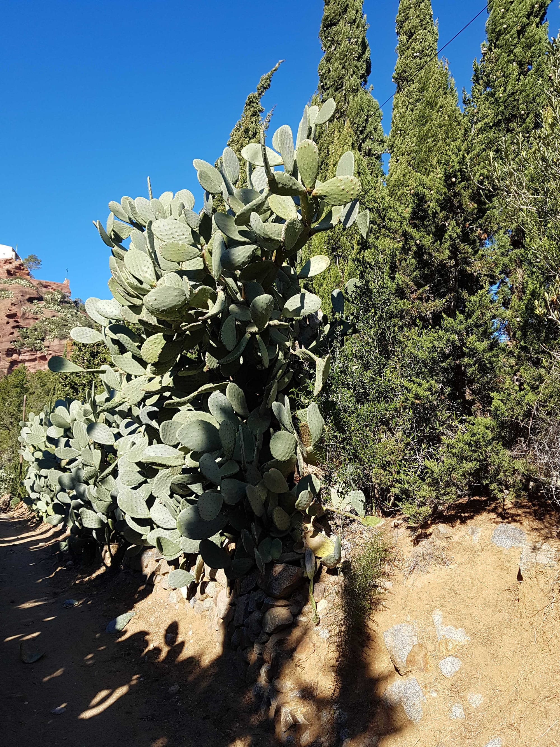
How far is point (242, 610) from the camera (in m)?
3.34
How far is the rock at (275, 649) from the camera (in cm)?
296.9
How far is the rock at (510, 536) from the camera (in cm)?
284.0
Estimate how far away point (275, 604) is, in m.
3.11
